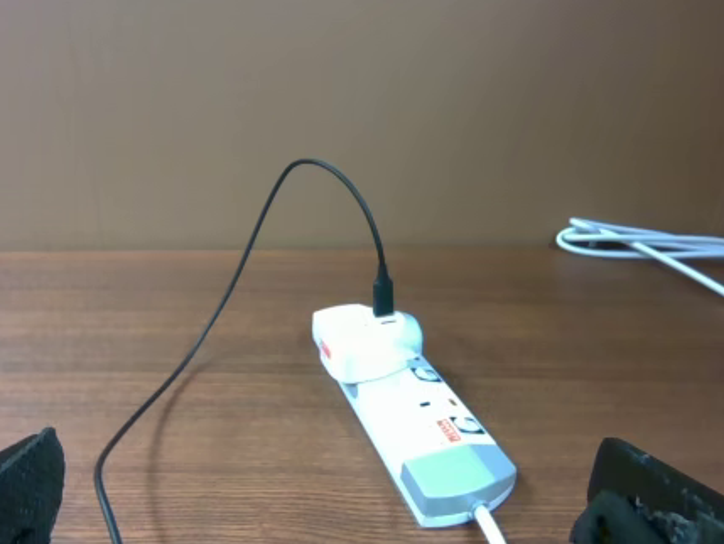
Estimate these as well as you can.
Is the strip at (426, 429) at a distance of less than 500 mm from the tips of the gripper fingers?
yes

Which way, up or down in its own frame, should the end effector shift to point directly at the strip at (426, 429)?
down

